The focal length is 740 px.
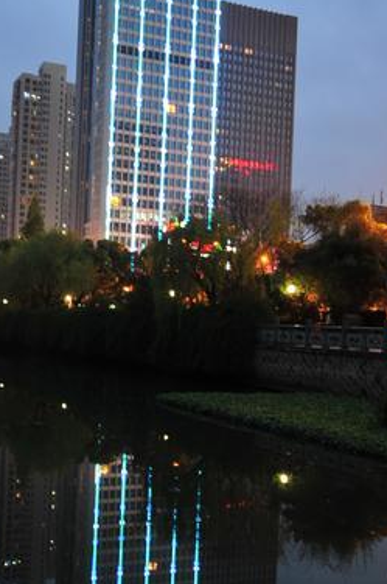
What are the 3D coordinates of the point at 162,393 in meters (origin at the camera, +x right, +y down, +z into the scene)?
(-1.13, 3.63, 26.40)

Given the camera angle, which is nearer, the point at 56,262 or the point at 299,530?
the point at 299,530

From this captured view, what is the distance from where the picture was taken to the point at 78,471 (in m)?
11.8

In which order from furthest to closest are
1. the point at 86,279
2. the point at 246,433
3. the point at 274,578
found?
1. the point at 86,279
2. the point at 246,433
3. the point at 274,578

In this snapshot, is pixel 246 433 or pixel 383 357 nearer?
pixel 246 433

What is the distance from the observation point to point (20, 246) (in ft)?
210

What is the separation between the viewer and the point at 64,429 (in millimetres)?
16742

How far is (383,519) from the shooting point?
9170 mm

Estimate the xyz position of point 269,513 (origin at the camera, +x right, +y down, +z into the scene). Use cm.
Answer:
(94, 277, 930)

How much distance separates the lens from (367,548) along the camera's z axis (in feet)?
26.1

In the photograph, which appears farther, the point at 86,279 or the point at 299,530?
the point at 86,279

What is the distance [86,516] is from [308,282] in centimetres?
2810

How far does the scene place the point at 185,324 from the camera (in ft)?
112

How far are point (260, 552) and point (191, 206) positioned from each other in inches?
1220

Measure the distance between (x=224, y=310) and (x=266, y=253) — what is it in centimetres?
602

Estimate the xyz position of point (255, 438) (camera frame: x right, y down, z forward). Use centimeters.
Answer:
(130, 311, 1580)

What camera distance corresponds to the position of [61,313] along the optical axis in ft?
170

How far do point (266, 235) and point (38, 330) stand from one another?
24263 mm

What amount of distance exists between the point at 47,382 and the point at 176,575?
24.3 meters

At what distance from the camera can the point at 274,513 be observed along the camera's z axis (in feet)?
30.5

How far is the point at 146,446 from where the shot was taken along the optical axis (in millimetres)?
14615

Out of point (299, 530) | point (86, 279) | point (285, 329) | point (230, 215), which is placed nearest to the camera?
point (299, 530)

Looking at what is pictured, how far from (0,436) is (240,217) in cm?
2924
